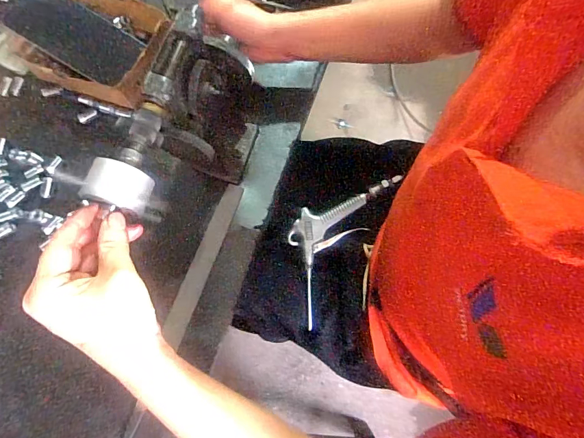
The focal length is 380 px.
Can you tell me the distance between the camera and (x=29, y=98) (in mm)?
523

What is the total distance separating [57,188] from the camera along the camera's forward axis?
0.48 meters

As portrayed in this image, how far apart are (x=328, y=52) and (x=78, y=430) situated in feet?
1.66

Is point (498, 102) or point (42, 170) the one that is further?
point (42, 170)

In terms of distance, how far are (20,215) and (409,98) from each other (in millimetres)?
1079

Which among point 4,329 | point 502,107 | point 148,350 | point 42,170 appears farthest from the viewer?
point 42,170

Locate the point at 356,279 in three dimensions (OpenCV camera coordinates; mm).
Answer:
(93, 88, 557)

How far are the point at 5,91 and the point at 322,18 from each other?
1.436ft

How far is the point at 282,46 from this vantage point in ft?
1.51

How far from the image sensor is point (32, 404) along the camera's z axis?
1.344 ft

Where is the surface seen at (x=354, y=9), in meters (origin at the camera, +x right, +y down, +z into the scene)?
(0.073, -0.243, 0.446)

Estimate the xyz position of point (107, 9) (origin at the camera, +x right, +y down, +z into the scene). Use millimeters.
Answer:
(-253, -287, 528)

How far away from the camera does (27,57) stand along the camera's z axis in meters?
0.50

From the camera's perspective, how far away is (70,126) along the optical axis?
505 mm

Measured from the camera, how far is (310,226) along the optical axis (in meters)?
0.56

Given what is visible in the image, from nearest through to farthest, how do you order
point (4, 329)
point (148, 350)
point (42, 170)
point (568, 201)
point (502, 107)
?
point (568, 201) < point (502, 107) < point (148, 350) < point (4, 329) < point (42, 170)

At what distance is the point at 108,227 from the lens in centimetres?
28.7

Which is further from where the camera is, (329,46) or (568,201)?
(329,46)

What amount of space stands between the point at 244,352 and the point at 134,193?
78.2 cm

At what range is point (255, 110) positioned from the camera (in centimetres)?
50.7

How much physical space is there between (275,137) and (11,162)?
1.105 feet

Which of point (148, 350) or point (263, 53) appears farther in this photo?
point (263, 53)
